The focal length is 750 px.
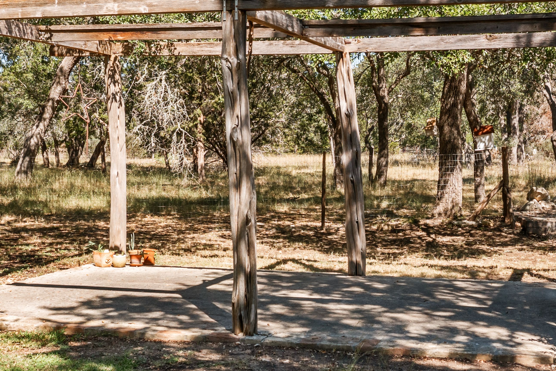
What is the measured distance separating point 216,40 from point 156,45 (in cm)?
80

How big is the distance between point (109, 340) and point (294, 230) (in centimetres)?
893

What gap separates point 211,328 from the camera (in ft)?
22.3

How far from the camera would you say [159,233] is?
14947mm

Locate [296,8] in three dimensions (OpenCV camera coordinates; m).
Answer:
(0.15, -1.46, 6.21)

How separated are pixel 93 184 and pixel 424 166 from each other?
19.0m

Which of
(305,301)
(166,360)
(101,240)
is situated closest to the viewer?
(166,360)

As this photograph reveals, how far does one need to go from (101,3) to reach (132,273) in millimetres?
4285

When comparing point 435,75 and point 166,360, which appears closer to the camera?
point 166,360

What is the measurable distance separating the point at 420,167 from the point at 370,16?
28.8 metres

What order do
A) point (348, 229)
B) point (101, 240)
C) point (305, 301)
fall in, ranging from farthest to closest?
1. point (101, 240)
2. point (348, 229)
3. point (305, 301)

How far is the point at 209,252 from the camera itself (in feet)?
41.0

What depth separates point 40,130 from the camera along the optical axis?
21.1 metres

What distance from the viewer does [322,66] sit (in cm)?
1460

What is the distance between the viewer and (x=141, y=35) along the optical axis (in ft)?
29.9

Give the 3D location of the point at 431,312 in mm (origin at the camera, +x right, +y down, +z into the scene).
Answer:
(1538, 1264, 7385)

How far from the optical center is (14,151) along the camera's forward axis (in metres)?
52.3

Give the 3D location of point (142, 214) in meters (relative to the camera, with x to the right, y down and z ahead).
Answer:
(-3.26, 0.71, 18.35)

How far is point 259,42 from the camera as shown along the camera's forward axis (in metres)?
9.77

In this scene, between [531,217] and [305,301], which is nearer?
[305,301]

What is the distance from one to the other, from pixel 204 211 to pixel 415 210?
529 centimetres

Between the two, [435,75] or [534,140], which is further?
[534,140]

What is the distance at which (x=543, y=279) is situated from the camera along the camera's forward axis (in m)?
9.61
